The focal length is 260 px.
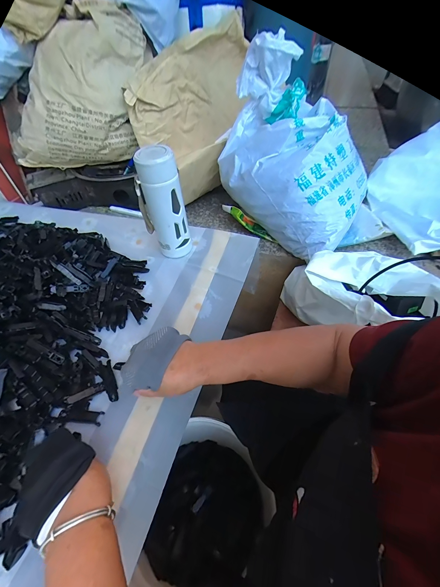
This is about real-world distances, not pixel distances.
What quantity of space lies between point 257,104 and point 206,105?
0.242 metres

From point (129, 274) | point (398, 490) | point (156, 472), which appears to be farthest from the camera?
point (129, 274)

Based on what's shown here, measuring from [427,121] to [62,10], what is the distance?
139.6 cm

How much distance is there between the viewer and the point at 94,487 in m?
0.275

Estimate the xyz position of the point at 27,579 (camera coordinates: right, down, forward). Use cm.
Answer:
(-20.5, 30.4, 27.5)

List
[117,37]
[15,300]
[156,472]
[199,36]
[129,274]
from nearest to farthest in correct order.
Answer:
[156,472] < [15,300] < [129,274] < [117,37] < [199,36]

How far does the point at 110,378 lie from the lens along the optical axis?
15.96 inches

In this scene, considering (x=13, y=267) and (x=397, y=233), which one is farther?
(x=397, y=233)

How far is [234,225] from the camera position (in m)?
0.781

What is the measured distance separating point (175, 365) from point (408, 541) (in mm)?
263

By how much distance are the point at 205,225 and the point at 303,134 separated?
1.165ft

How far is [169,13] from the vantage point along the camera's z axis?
69.3 centimetres

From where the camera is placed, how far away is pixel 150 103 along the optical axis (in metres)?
0.680

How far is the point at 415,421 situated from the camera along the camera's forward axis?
0.211 metres

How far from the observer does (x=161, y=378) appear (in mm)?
345

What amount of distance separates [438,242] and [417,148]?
27.1cm

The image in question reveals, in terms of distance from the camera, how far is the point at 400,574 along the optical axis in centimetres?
16.6

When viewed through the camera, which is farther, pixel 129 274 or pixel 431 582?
pixel 129 274

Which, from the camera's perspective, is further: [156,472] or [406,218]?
[406,218]

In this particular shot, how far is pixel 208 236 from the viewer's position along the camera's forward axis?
1.998ft

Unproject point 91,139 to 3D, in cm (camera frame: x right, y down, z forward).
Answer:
(-33.9, -40.7, 68.3)

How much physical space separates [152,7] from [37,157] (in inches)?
18.98

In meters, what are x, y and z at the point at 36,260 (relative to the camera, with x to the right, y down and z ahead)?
(-0.342, -0.061, 0.483)
